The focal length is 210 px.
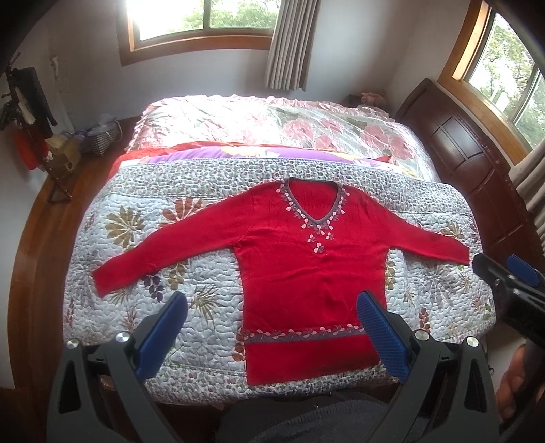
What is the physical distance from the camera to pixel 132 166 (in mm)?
625

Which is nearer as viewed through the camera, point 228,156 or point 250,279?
point 250,279

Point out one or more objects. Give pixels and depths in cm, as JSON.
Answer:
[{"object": "grey floral quilt", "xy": [136, 239], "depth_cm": 51.2}, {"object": "pink-flowered cover", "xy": [273, 123], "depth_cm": 115.0}]

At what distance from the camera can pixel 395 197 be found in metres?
0.65

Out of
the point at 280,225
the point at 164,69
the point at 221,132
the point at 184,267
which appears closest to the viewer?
the point at 184,267

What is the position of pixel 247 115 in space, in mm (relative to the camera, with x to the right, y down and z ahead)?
(-156, -732, 1166)

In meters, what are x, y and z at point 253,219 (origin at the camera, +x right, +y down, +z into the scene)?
(-0.051, -0.032, 0.574)

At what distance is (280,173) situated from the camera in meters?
0.63

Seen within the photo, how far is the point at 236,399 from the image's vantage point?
386mm

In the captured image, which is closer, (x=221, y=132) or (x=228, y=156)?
(x=228, y=156)

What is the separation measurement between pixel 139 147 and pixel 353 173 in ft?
3.64

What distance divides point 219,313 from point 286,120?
3.832 ft

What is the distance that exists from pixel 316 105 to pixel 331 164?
94.4 cm

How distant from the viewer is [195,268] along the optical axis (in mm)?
497

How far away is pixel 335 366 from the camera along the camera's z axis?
43.3 centimetres

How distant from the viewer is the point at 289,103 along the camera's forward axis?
1265mm

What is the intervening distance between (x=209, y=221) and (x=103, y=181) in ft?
5.42

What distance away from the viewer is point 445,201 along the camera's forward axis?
2.102 feet
